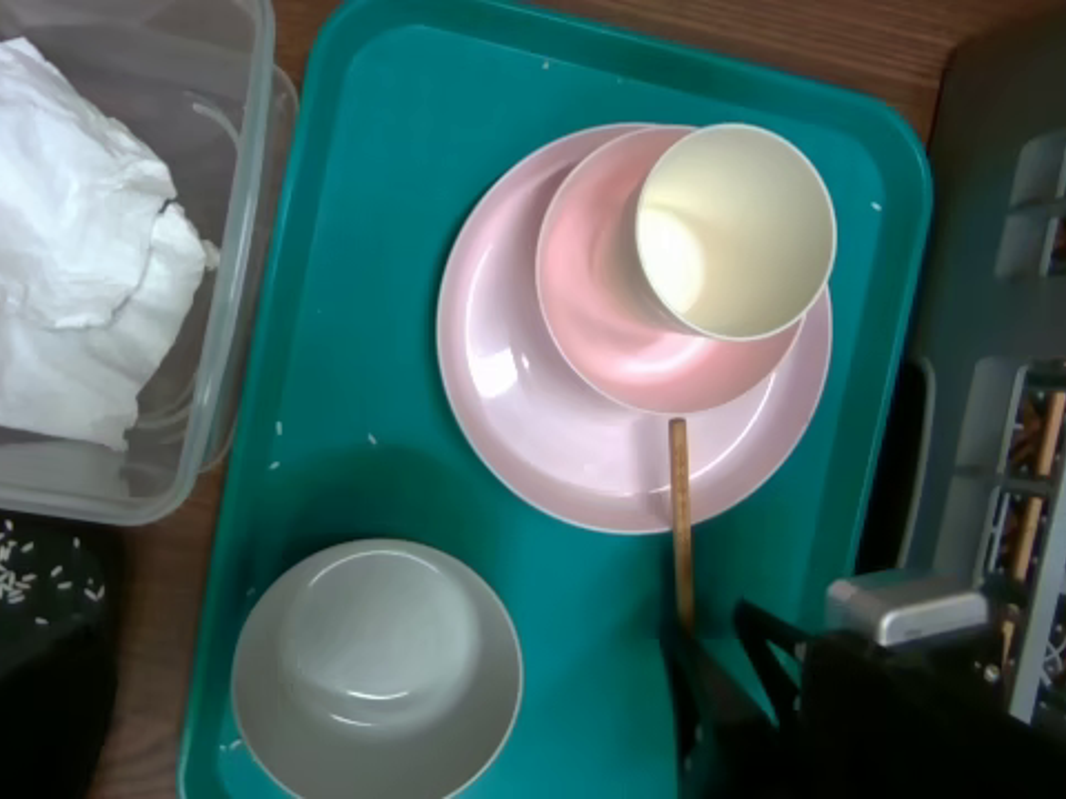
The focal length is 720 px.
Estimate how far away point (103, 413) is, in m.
0.30
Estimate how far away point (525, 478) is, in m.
0.33
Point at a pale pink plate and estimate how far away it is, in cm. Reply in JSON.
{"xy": [529, 422], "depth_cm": 34.0}
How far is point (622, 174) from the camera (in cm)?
30.6
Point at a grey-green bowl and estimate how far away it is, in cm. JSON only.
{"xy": [376, 673], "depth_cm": 34.2}
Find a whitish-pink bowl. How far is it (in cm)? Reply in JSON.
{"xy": [605, 311], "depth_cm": 33.1}
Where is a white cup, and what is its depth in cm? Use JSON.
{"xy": [738, 200], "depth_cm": 29.1}
